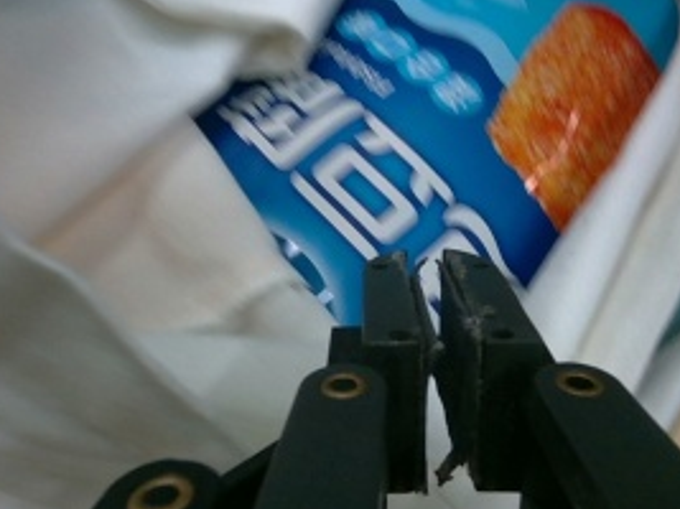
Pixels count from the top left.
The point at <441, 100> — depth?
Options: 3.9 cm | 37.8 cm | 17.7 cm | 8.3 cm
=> 17.7 cm
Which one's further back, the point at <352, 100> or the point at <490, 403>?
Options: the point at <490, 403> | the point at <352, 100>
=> the point at <352, 100>
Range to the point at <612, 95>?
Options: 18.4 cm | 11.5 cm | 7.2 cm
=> 18.4 cm
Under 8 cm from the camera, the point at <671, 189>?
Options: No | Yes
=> No
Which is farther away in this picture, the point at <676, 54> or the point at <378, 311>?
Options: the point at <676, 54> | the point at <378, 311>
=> the point at <676, 54>
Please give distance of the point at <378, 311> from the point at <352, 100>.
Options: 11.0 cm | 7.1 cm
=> 11.0 cm
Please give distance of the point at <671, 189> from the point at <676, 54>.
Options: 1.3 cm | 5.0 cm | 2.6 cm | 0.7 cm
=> 5.0 cm
